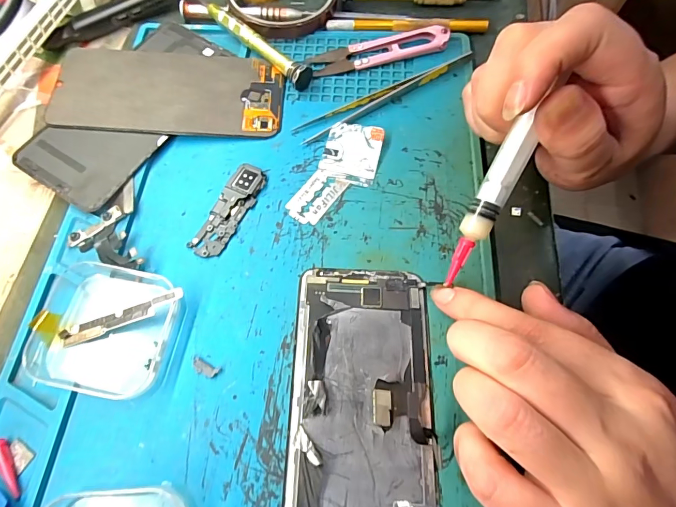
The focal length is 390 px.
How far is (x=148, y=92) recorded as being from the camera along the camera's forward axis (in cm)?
25.2

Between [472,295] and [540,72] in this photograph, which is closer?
[540,72]

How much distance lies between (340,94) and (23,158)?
207mm

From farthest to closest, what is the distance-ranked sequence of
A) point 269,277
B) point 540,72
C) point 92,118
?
1. point 92,118
2. point 269,277
3. point 540,72

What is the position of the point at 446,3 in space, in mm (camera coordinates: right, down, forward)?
(81, -191, 309)

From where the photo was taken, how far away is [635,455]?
146mm

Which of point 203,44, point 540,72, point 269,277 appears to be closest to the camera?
point 540,72

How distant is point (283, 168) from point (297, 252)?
59 millimetres

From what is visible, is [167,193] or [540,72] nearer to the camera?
[540,72]

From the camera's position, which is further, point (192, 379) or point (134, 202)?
point (134, 202)

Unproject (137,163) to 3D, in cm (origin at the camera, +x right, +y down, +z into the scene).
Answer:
(-12.5, -5.6, 23.3)

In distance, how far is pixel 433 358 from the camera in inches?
7.84

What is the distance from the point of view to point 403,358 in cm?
19.7

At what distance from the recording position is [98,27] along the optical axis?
0.940ft

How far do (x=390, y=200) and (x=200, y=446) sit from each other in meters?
0.166

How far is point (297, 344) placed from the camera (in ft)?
0.651

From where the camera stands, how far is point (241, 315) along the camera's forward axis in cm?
20.4

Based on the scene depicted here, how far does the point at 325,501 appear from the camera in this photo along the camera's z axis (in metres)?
0.170

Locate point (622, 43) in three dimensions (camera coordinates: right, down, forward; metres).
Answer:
(0.109, -0.081, 0.163)

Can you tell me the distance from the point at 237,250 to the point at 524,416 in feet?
0.511

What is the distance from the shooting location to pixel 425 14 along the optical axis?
30.4 cm

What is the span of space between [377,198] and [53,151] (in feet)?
0.668
